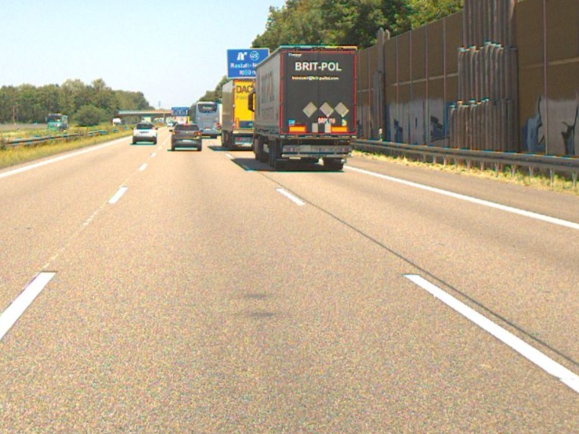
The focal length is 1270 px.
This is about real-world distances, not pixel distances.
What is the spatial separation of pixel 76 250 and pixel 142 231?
284 cm

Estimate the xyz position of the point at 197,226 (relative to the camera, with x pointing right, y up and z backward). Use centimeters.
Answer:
(-141, -15, -1927)

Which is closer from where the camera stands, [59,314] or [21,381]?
[21,381]

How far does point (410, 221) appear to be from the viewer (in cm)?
2086

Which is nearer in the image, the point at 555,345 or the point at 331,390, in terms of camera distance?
the point at 331,390

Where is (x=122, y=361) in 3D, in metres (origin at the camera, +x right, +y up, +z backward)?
(-1.09, -0.90, -8.26)

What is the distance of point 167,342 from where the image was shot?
912 cm

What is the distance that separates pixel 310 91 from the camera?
134 ft

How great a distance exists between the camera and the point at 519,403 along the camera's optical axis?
7222 mm

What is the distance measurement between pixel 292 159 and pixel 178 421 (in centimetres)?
3710

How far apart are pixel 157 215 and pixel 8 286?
31.4ft

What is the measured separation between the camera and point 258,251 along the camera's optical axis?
51.3 ft

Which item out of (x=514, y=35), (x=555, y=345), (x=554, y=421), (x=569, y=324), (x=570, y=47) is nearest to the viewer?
(x=554, y=421)

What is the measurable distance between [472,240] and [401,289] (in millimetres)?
5466

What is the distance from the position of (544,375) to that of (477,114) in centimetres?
4287

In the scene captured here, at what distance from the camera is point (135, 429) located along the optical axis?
6.44 m

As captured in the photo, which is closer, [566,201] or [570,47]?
[566,201]

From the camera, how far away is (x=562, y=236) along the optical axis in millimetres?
18020

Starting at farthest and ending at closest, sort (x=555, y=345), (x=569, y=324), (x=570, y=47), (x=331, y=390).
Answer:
1. (x=570, y=47)
2. (x=569, y=324)
3. (x=555, y=345)
4. (x=331, y=390)

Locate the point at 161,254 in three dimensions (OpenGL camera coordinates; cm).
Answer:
(-155, -43, -1524)

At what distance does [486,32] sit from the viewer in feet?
165

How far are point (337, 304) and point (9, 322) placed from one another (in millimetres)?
2920

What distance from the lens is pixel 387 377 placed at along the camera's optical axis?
7.93 m
